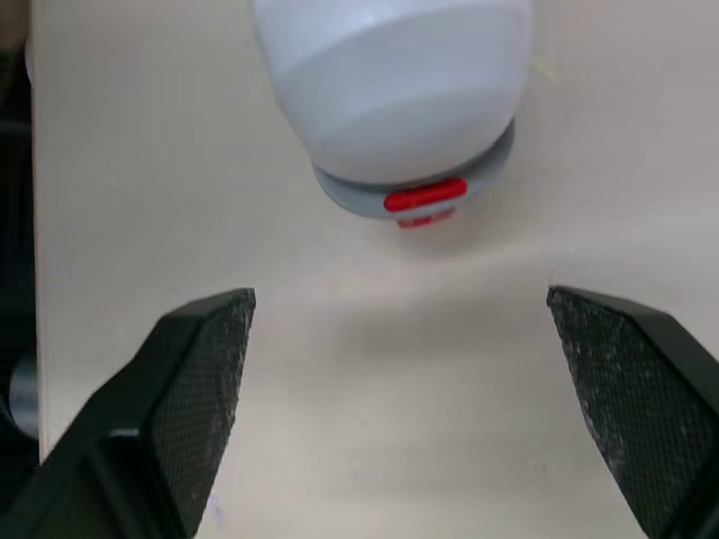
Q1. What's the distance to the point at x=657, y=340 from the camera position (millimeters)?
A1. 68 mm.

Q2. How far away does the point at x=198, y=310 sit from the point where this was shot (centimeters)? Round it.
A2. 8 cm.

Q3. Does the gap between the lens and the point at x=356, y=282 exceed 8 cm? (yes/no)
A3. Yes.

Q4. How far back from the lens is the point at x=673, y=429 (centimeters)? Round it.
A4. 6 cm.

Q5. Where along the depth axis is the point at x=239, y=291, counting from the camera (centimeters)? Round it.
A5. 10 cm.

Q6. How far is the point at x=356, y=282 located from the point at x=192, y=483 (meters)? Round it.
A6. 0.10 m.

